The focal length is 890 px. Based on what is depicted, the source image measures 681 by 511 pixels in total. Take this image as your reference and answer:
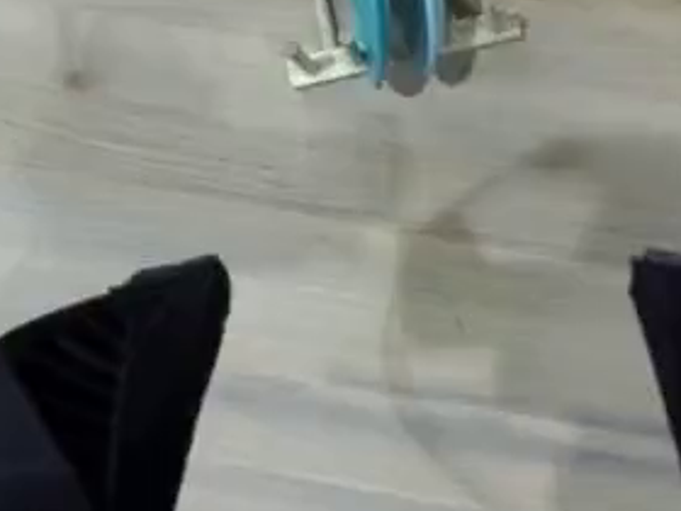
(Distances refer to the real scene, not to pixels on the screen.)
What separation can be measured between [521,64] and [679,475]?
240 millimetres

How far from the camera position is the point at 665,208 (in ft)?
1.53

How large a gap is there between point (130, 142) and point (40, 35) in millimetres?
78

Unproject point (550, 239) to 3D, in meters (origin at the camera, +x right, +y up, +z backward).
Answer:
(0.115, 0.009, -0.477)

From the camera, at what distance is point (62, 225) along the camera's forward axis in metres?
0.51

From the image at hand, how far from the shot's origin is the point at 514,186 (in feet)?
1.57

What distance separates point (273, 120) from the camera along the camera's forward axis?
49.4 centimetres

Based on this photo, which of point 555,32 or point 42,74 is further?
point 42,74

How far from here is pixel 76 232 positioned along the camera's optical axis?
513mm

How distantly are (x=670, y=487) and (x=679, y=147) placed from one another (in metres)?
0.19

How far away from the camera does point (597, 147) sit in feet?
1.54

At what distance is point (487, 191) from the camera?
0.48 meters

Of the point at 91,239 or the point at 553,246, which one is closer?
the point at 553,246

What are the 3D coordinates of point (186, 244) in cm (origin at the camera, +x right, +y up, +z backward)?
(-8.5, 0.7, -50.5)

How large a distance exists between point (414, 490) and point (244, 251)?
0.16 m

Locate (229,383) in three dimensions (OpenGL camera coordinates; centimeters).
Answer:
(-6.0, -7.1, -50.7)

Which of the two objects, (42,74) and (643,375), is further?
(42,74)

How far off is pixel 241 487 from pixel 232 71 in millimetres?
231

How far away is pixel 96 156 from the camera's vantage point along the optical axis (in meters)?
0.51

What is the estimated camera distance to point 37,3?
508 millimetres
